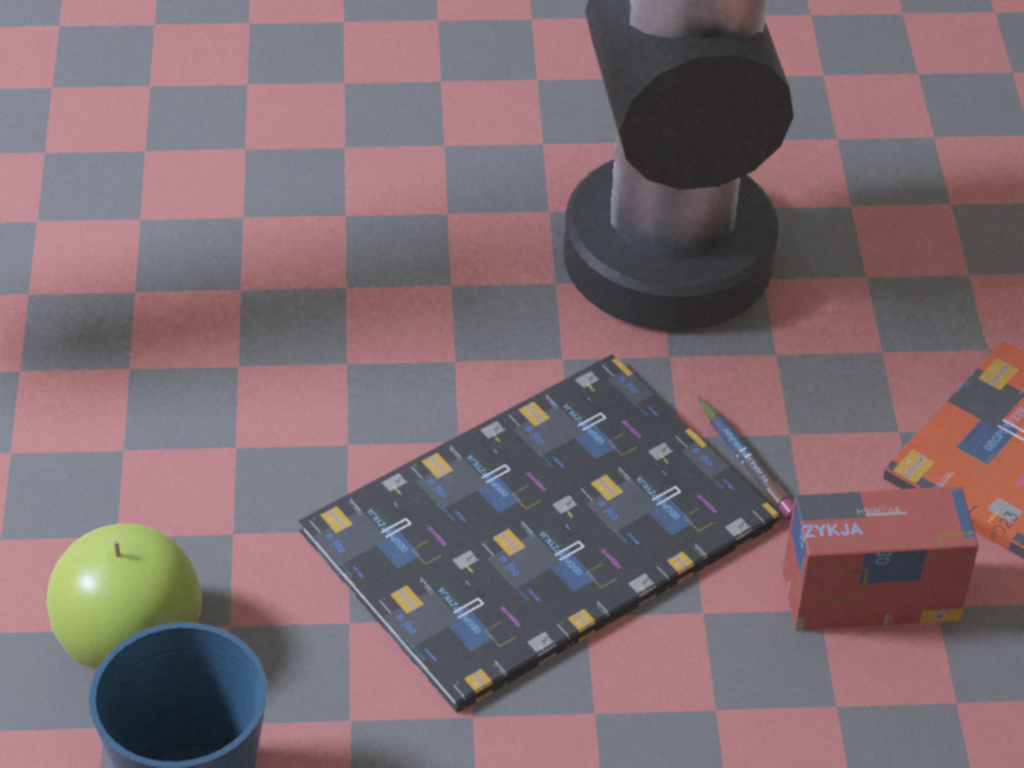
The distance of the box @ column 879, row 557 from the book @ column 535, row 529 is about 0.18 m.
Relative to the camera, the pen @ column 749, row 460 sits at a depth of 1.31 m.
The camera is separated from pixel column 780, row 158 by 1.49 m.
